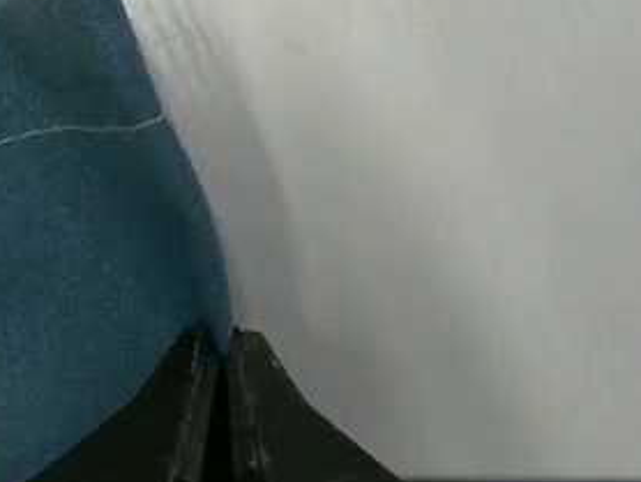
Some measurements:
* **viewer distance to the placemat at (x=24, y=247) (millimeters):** 146
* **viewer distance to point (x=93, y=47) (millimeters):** 141
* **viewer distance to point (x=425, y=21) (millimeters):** 156
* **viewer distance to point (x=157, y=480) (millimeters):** 83
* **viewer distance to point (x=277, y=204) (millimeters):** 154
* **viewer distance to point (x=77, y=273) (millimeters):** 148
